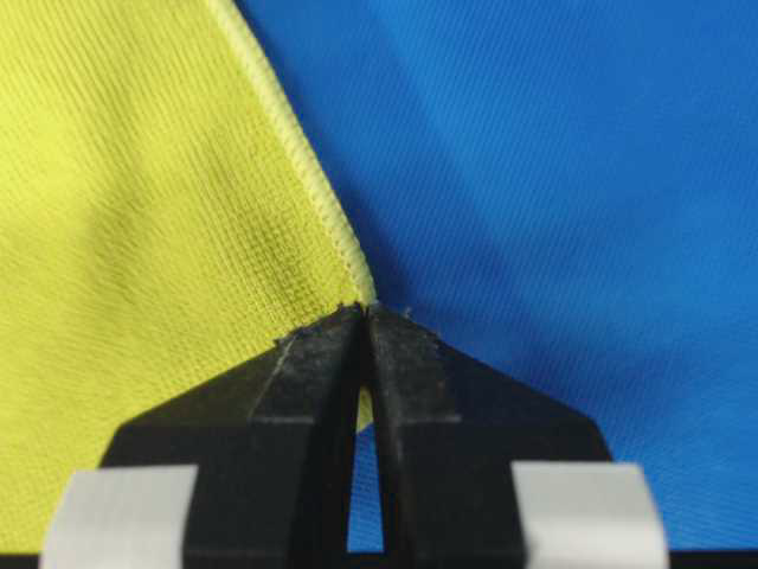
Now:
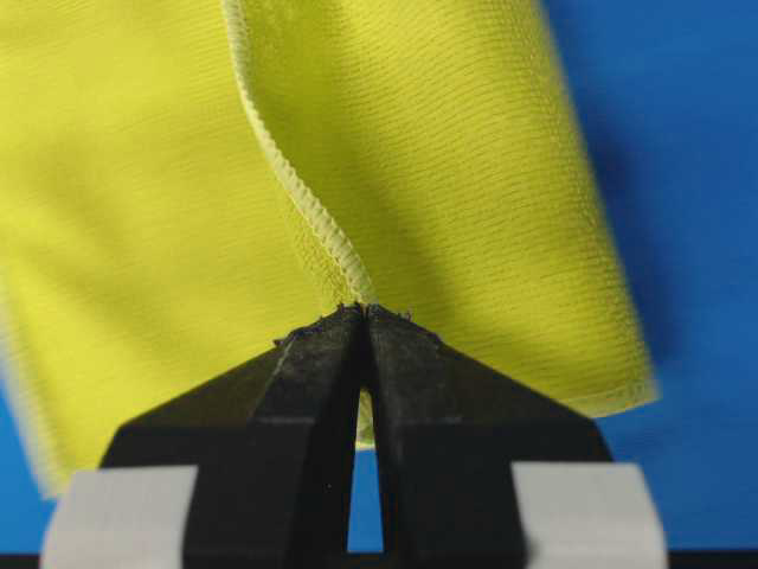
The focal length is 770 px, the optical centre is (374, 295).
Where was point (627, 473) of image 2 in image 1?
on the gripper
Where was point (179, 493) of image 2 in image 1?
on the gripper
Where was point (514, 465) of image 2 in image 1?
on the gripper
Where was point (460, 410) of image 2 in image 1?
on the gripper
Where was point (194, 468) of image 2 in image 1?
on the gripper
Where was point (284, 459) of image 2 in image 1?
on the gripper
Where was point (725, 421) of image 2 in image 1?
out of view
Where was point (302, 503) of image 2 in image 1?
on the gripper
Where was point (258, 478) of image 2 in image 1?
on the gripper
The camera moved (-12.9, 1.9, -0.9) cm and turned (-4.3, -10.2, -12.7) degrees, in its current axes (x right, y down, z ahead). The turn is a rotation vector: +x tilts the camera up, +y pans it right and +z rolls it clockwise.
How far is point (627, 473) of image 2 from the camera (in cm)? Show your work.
In image 1: it moves with the camera, so can't triangulate
Depth ≈ 7.7 cm
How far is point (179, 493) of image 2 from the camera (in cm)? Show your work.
In image 1: it moves with the camera, so can't triangulate
Depth ≈ 7.8 cm
